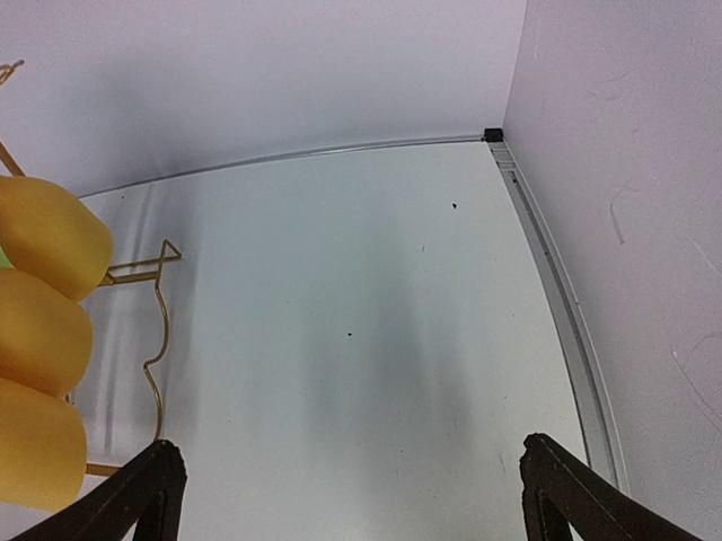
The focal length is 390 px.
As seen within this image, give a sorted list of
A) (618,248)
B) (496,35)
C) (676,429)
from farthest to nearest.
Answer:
(496,35) > (618,248) > (676,429)

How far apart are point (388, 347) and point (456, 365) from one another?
0.074 m

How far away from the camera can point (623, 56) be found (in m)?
0.264

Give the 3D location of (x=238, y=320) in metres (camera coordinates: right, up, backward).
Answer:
(-0.133, -0.057, -0.434)

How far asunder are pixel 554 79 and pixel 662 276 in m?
0.277

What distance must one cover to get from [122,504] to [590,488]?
97mm

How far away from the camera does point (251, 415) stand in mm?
373

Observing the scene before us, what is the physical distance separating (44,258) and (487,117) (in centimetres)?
61.3

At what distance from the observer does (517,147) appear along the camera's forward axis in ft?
1.791

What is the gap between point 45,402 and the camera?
7.33 inches

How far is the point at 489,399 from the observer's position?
1.185 ft

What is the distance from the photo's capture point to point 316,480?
13.11 inches

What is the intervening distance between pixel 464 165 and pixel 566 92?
19.2 cm

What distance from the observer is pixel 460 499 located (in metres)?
0.311

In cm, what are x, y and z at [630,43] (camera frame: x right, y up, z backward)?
(25.3, 20.9, -24.9)

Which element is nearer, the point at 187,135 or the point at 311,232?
the point at 311,232

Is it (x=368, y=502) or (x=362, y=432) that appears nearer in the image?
(x=368, y=502)

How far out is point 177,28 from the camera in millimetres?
404

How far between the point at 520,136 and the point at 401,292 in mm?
318

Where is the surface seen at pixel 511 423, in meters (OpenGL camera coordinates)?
(0.158, -0.152, -0.345)

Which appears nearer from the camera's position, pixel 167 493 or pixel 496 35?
pixel 167 493

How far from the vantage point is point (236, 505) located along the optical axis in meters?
0.322

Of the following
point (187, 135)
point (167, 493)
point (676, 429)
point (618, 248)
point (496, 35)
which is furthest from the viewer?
point (187, 135)
